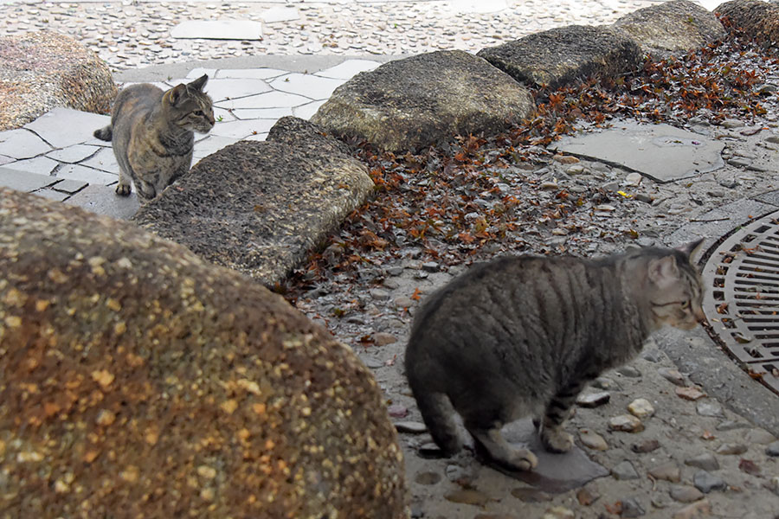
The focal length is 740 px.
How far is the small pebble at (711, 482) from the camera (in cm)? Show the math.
Endpoints: (693, 477), (726, 486)
True size ≈ 13.7 cm
Size in pixels = √((726 − 693)² + (486 − 477)²) = 34 px
Depth = focal length × true size / size in pixels = 740 × 13.7 / 34 = 298.2 cm
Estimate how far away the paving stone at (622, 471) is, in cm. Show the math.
Endpoints: (610, 471), (637, 471)
True size ≈ 10.8 cm
Size in pixels = 637 − 610 = 27 px
Depth = focal length × true size / size in pixels = 740 × 10.8 / 27 = 296.0 cm
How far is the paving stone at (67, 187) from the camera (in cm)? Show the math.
Endpoints: (53, 184), (84, 188)
True size ≈ 25.4 cm
Size in pixels = √((84 − 53)² + (188 − 184)²) = 31 px
Depth = focal length × true size / size in pixels = 740 × 25.4 / 31 = 606.3 cm
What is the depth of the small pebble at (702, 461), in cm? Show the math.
Endpoints: (684, 463), (717, 460)
True size ≈ 13.7 cm
Size in pixels = √((717 − 684)² + (463 − 460)²) = 33 px
Depth = focal length × true size / size in pixels = 740 × 13.7 / 33 = 307.2 cm
